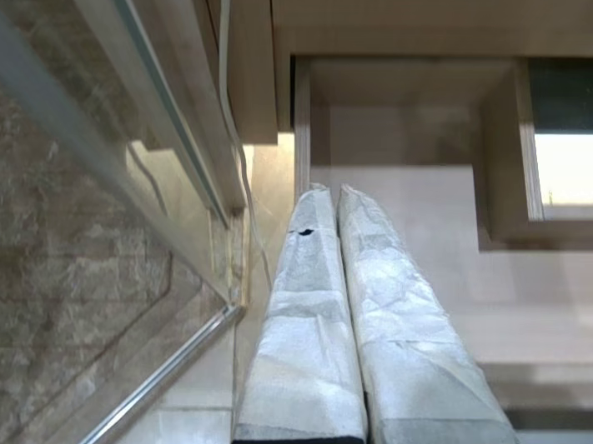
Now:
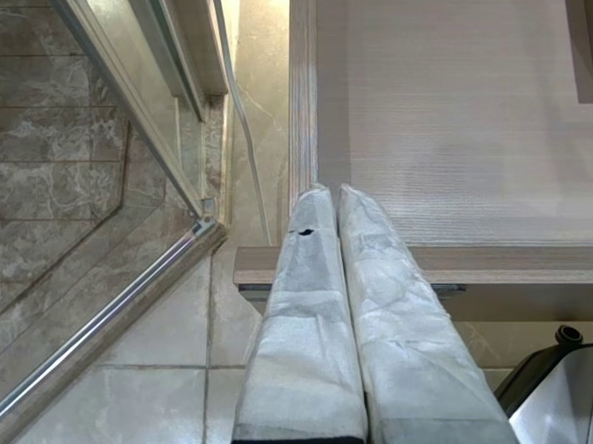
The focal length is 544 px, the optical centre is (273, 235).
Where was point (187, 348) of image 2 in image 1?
[218, 395]
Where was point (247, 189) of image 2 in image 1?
[260, 275]
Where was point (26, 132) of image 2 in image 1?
[97, 232]
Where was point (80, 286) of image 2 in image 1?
[141, 351]
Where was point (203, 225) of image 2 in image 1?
[229, 308]
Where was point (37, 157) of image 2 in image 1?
[106, 252]
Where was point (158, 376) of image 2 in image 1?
[197, 415]
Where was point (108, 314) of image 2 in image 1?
[162, 372]
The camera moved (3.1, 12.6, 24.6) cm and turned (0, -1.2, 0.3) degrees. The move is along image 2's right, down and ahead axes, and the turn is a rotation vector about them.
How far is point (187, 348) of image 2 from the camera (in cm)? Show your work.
In image 1: (218, 395)
Lens distortion: small
Without the rotation = (218, 395) rotated by (0, 1.2, -0.3) degrees = (230, 395)
Disparity in y = 395 - 348 = 47 px
Pixels from centre = 395 - 235 = 160 px
Depth = (focal length * move down - pixels from centre * move ahead) / disparity = (544 * 12.6 - 160 * 24.6) / 47 = (6854.4 - 3936) / 47 = 2918.4 / 47 = 62.1 cm
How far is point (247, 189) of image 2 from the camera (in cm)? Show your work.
In image 1: (260, 275)
Lens distortion: small
Without the rotation = (260, 275) rotated by (0, 1.2, -0.3) degrees = (272, 275)
Disparity in y = 275 - 189 = 86 px
Pixels from centre = 275 - 235 = 40 px
Depth = (focal length * move down - pixels from centre * move ahead) / disparity = (544 * 12.6 - 40 * 24.6) / 86 = (6854.4 - 984) / 86 = 5870.4 / 86 = 68.3 cm
